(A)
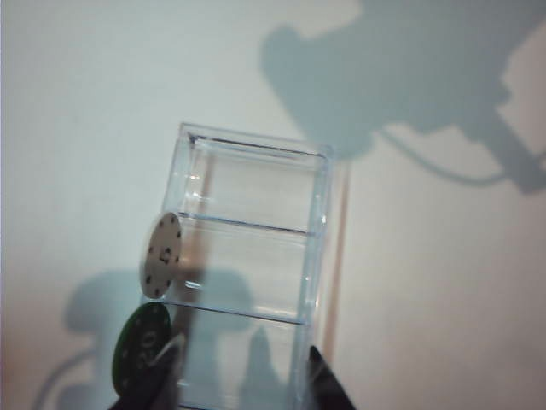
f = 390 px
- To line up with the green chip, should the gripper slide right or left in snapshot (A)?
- left
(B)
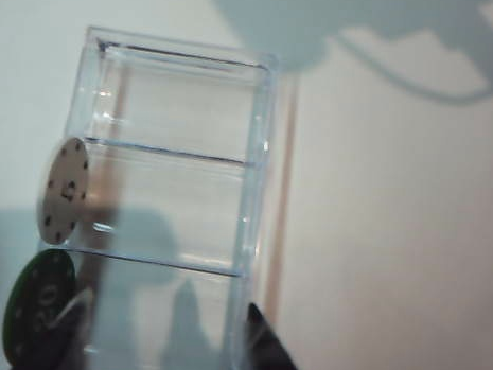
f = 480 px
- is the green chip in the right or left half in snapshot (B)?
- left
